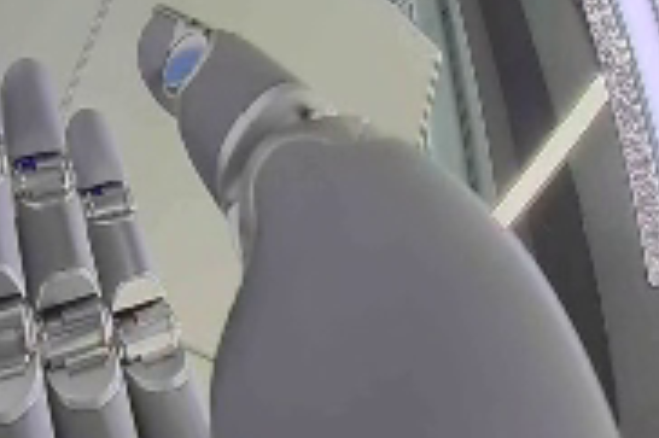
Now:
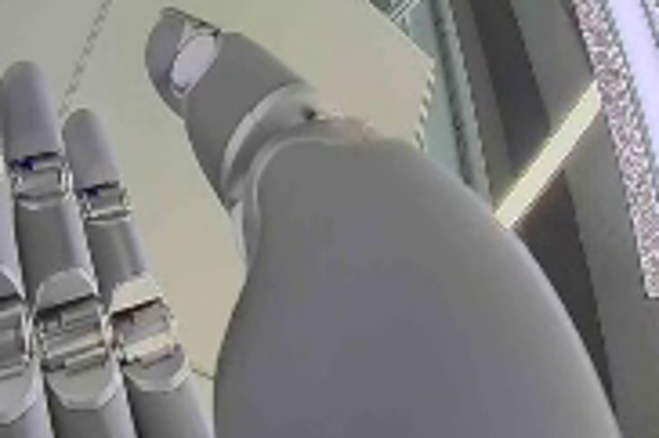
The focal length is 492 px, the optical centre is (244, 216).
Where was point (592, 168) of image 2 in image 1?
[596, 160]
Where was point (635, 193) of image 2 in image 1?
[639, 182]
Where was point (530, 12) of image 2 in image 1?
[537, 3]
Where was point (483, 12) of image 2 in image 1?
[490, 2]
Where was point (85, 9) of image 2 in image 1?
out of view
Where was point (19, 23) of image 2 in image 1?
[25, 16]
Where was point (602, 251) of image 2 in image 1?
[606, 243]
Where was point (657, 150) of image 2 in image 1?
out of view
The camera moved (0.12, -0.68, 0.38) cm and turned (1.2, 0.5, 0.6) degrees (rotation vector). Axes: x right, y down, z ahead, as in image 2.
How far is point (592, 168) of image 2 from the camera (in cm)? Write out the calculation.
Match in image 1: (596, 160)
Lens distortion: too large to triangulate
Depth ≈ 203.7 cm
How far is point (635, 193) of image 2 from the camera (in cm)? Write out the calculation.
Match in image 1: (639, 182)
Lens distortion: too large to triangulate
Depth ≈ 49.6 cm
